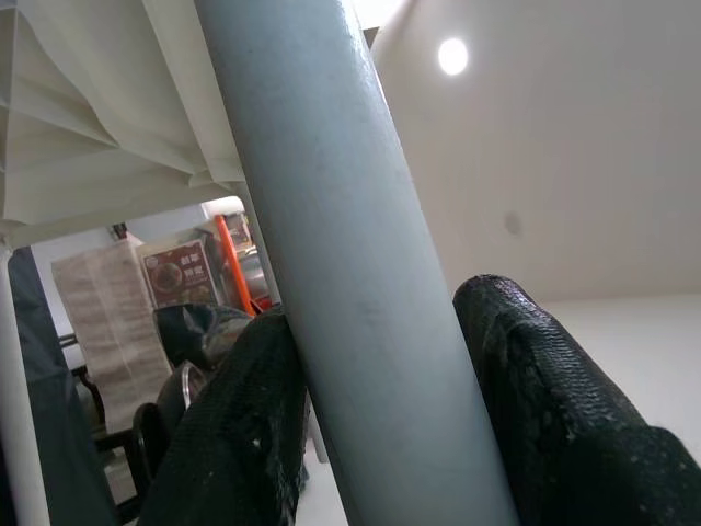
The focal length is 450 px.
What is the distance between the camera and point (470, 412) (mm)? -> Roughly 69 mm.
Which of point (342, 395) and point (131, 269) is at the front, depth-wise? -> Point (342, 395) is closer to the camera.
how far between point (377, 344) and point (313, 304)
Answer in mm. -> Approximately 12 mm.
